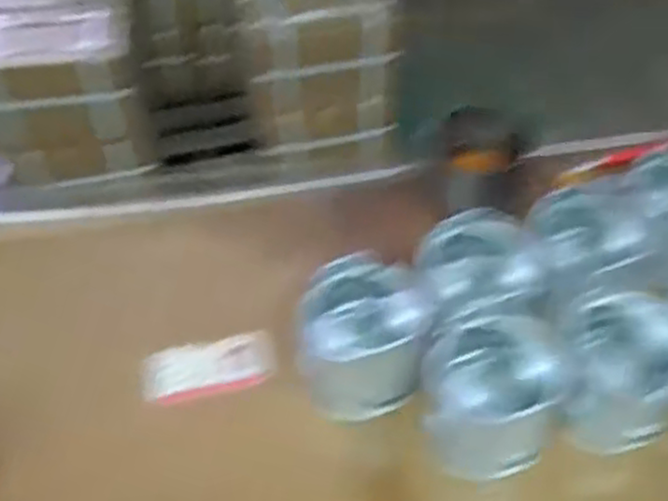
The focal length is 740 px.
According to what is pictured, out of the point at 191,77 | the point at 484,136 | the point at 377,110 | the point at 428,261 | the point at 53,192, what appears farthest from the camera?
the point at 191,77

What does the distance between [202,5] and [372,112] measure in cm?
57.3

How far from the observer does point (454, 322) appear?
56.0 cm

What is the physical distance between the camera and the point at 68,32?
1.548 metres

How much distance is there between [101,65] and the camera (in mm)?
1534

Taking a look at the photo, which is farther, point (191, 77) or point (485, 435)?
point (191, 77)

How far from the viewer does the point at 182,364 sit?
624 millimetres

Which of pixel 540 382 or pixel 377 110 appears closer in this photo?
pixel 540 382

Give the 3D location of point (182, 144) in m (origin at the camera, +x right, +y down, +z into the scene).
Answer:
(-0.493, -0.346, 2.417)

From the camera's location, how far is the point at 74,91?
1.509 meters

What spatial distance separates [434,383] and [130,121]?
1.204 m

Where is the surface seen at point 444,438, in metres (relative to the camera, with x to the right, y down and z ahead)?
(0.083, 0.142, 0.556)

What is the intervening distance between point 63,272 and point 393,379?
37.2 centimetres

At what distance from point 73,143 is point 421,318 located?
112.8 cm

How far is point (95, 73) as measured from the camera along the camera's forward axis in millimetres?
1527

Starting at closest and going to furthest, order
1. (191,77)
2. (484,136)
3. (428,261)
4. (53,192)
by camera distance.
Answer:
1. (428,261)
2. (484,136)
3. (53,192)
4. (191,77)

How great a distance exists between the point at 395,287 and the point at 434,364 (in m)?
0.070

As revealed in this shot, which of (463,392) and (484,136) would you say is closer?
(463,392)

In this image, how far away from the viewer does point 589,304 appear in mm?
578

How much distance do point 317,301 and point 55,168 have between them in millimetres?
1093

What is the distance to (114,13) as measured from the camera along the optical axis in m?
1.547

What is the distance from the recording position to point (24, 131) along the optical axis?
1436 millimetres

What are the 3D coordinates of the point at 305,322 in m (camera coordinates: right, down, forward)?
(-0.022, 0.057, 0.580)
